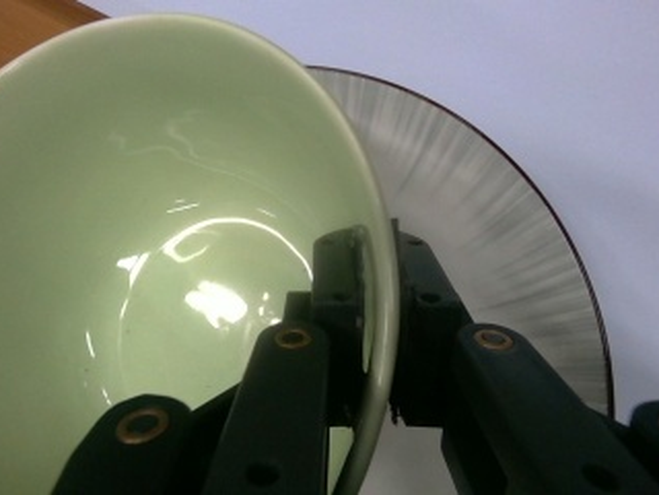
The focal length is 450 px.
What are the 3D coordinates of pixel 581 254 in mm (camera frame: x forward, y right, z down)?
(150, 84, 2)

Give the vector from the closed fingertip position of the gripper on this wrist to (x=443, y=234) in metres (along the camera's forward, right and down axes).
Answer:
(0.037, 0.031, -0.011)

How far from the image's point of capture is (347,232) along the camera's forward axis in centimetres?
10.0

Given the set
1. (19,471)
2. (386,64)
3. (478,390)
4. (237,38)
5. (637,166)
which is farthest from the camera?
(386,64)

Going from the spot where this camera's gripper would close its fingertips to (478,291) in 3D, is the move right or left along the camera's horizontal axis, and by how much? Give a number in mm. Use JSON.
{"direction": "right", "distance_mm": 42}

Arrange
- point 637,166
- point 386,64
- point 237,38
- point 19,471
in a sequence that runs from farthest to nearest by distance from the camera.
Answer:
1. point 386,64
2. point 637,166
3. point 19,471
4. point 237,38

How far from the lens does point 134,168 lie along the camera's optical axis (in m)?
0.153

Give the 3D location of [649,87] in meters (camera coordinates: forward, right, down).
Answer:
(0.163, 0.116, -0.058)

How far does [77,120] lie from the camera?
130mm

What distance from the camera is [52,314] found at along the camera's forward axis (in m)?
0.156

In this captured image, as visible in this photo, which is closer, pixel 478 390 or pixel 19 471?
pixel 478 390

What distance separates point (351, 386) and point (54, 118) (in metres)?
0.114

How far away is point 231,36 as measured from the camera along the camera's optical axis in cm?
9.4

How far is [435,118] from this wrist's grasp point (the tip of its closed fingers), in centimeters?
5.8

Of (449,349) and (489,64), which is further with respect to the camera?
(489,64)

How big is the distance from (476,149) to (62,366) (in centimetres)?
15.6

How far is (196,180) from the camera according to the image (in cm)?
16.1

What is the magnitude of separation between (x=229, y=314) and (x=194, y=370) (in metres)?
0.023

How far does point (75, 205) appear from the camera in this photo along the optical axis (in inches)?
5.97

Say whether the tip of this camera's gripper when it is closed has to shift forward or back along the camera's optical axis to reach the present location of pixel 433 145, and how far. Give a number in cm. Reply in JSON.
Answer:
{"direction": "forward", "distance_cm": 2.8}

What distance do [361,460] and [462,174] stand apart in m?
0.095

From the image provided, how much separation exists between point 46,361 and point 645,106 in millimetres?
229

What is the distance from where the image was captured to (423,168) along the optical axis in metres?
0.144

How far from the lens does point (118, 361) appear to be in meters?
0.161

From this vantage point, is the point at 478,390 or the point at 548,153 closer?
the point at 478,390

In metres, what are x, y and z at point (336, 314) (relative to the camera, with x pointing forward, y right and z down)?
(0.077, 0.001, 0.012)

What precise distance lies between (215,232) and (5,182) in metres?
0.066
